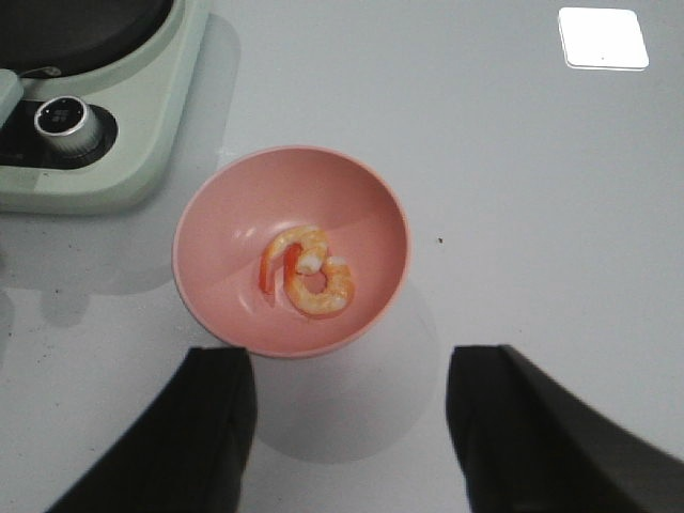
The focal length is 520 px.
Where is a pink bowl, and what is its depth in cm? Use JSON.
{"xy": [276, 189], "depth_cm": 34.2}
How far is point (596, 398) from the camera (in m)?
0.314
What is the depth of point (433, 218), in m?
0.372
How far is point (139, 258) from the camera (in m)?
0.359
